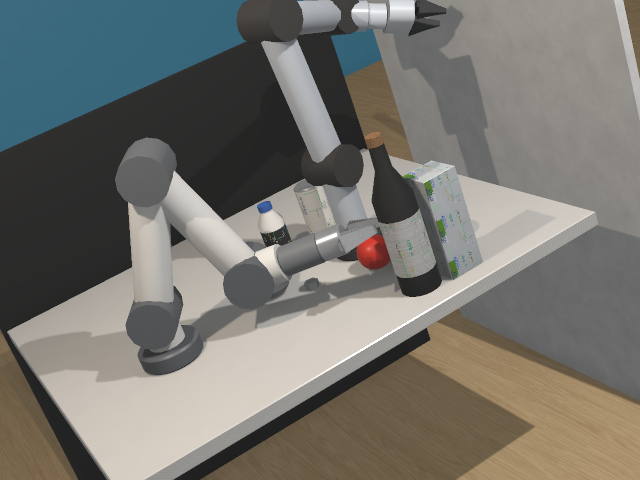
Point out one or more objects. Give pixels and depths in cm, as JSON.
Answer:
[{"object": "can", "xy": [314, 206], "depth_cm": 217.2}]

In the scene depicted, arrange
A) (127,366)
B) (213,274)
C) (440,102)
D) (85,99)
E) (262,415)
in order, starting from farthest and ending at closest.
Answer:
(85,99) → (440,102) → (213,274) → (127,366) → (262,415)

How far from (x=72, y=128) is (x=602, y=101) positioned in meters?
1.139

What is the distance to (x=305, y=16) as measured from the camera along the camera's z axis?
1.968 m

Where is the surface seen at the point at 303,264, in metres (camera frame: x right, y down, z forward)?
(-0.030, 0.044, 1.855)

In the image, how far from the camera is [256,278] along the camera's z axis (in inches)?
73.12

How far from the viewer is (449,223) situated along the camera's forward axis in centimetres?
181.8

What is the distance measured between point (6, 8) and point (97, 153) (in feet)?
9.387

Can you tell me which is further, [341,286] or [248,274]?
[341,286]

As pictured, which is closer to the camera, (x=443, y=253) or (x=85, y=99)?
(x=443, y=253)

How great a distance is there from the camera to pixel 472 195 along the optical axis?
2.158 metres

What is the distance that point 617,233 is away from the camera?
2123mm

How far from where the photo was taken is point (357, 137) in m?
2.636

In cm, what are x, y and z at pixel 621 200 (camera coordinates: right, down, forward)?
(60.4, -7.9, 206.0)

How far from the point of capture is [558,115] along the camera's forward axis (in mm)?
2109

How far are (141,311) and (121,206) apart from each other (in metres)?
0.598

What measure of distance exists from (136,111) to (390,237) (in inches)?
32.56

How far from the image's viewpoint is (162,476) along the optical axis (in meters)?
1.609
